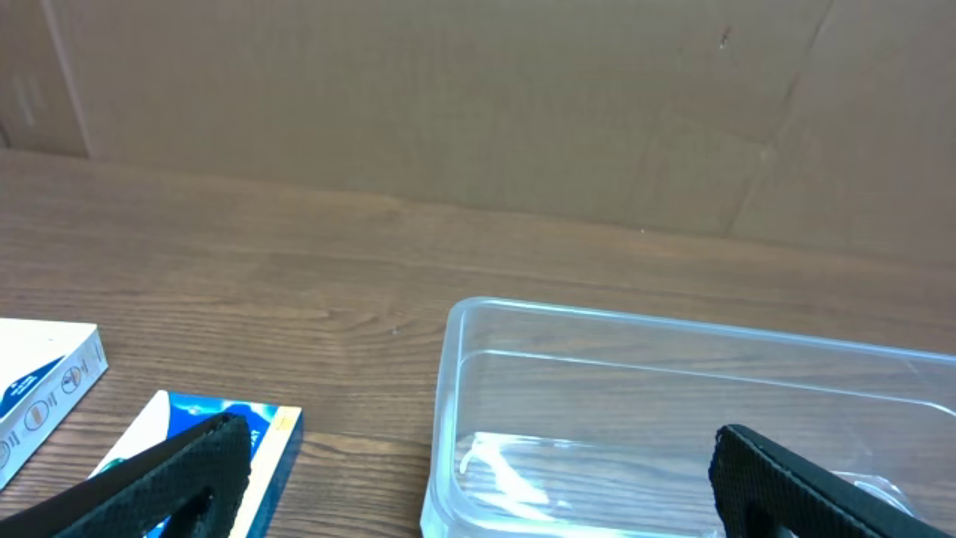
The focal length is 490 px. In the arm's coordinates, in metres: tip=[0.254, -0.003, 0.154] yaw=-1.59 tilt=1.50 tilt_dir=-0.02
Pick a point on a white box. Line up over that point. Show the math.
White box: at (51, 350)
Spot straight below the gripper: below the picture
Offset right in the picture ≈ -0.224 m
Offset up in the picture ≈ 0.144 m
Picture right, in the arm's axes = (cos(yaw), sin(yaw)) = (cos(-1.59), sin(-1.59)) = (-0.019, -1.000)
Picture up, in the arm's axes = (-sin(yaw), cos(yaw)) = (1.000, -0.019)
Move = offset right × picture right + offset up × picture up = -0.224 × (-0.019, -1.000) + 0.144 × (1.000, -0.019) = (0.148, 0.221) m
New position = tip + move = (0.254, -0.003) + (0.148, 0.221) = (0.402, 0.218) m
Distance to move = √(0.148² + 0.221²) = 0.266 m
Lined up before moving (within 0.02 m)? 0.266 ≥ 0.02, so no
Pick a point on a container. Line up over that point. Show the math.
Container: at (589, 395)
Spot straight below the gripper: below the picture
Offset right in the picture ≈ 0.088 m
Offset up in the picture ≈ 0.154 m
Picture right, in the arm's axes = (cos(yaw), sin(yaw)) = (cos(-1.59), sin(-1.59)) = (-0.019, -1.000)
Picture up, in the arm's axes = (-sin(yaw), cos(yaw)) = (1.000, -0.019)
Move = offset right × picture right + offset up × picture up = 0.088 × (-0.019, -1.000) + 0.154 × (1.000, -0.019) = (0.152, -0.091) m
New position = tip + move = (0.254, -0.003) + (0.152, -0.091) = (0.406, -0.094) m
Distance to move = √(0.152² + (-0.091)²) = 0.177 m
Lined up before moving (within 0.02 m)? 0.177 ≥ 0.02, so no
